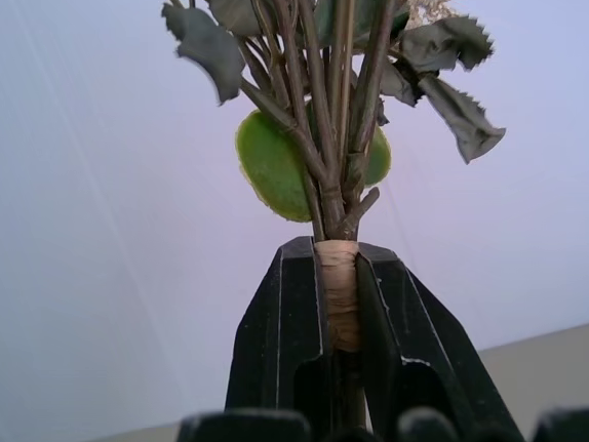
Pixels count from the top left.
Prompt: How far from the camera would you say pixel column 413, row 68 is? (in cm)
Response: 11.1

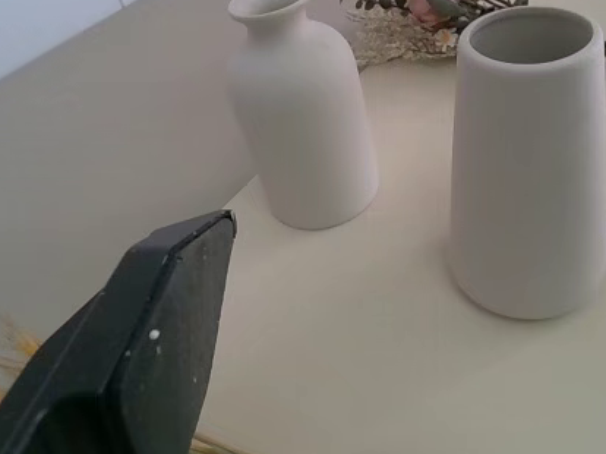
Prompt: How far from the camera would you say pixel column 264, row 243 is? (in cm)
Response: 37.2

